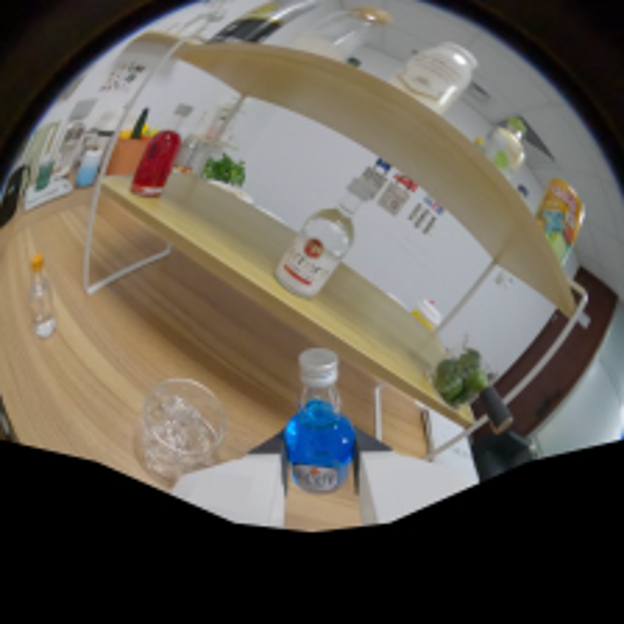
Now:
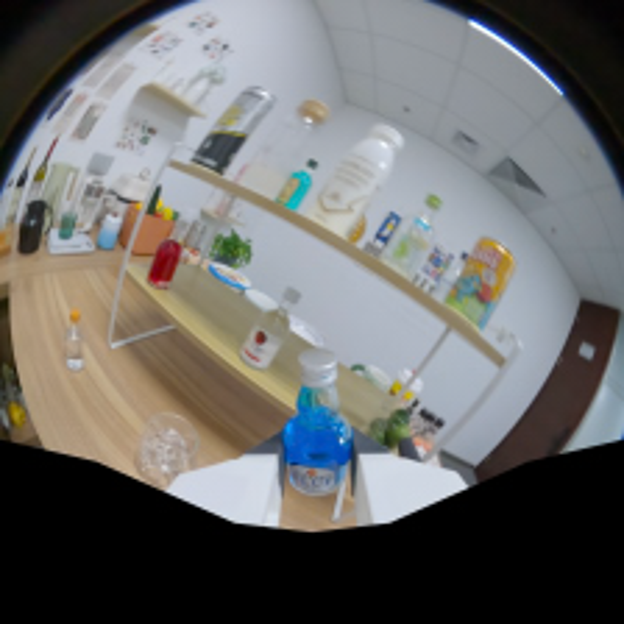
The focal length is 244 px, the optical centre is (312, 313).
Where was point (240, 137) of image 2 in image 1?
[275, 24]
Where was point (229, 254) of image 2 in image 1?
[221, 177]
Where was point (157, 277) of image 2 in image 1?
[145, 182]
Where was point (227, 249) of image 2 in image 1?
[218, 172]
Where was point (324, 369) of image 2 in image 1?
moved
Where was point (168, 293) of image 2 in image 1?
[161, 202]
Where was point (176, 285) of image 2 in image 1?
[171, 193]
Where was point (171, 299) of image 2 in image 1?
[166, 208]
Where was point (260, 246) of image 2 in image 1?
[252, 169]
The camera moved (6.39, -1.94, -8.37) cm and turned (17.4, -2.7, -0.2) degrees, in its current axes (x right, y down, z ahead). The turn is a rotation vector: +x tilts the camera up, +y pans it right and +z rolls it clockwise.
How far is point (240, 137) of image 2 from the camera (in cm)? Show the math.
Match in image 1: (275, 24)
Lens distortion: too large to triangulate
Estimated depth ≈ 24.3 cm
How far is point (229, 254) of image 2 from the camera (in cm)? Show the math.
Match in image 1: (221, 177)
Lens distortion: too large to triangulate
Estimated depth ≈ 144.1 cm
